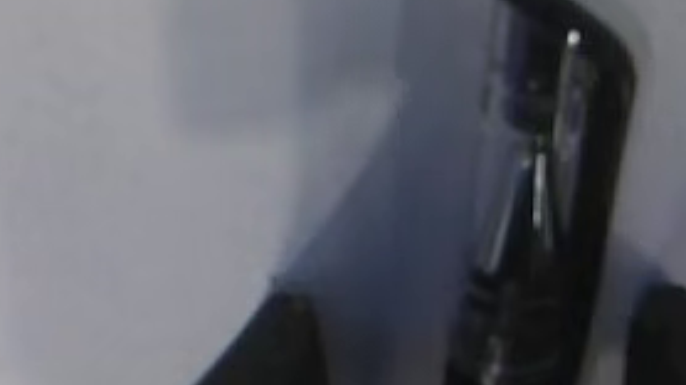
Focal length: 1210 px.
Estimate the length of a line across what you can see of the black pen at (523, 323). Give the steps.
Physical span: about 1.3 cm
Edge pixels: (457, 314), (589, 333)
Span in pixels = sqrt((589 - 457)^2 + (333 - 314)^2) = 133 px
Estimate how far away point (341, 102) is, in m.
0.108
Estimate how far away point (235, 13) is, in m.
0.105
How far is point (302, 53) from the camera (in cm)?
10.6
